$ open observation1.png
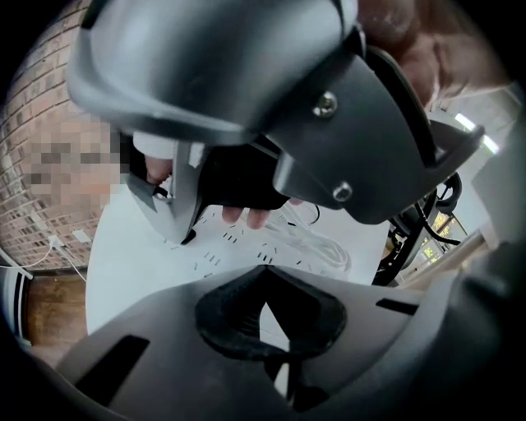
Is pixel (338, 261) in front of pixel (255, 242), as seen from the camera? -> no
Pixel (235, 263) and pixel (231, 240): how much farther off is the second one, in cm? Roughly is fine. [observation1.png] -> 2 centimeters
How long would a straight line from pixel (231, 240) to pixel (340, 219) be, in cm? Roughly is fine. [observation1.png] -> 27 centimeters
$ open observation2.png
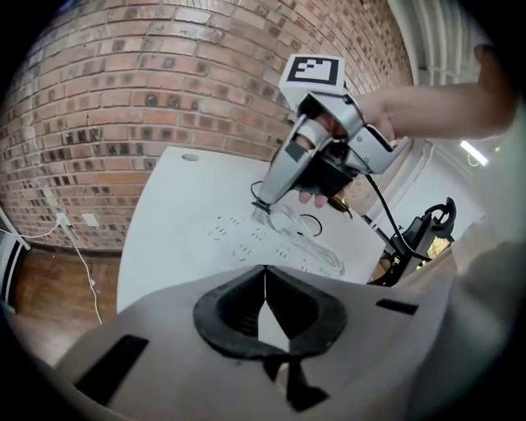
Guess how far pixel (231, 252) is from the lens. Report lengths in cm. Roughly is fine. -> 15 centimeters
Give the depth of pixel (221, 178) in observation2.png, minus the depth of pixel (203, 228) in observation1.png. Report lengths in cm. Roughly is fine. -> 19 centimeters
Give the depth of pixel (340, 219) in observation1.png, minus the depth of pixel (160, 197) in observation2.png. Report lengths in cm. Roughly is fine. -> 8 centimeters
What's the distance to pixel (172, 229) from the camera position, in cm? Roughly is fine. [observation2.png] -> 17 centimeters
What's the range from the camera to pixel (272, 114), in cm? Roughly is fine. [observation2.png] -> 45 centimeters
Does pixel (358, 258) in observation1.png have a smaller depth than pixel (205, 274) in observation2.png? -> no
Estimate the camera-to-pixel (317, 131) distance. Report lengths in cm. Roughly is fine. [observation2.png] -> 10 centimeters
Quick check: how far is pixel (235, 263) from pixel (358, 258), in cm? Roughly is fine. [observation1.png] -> 23 centimeters
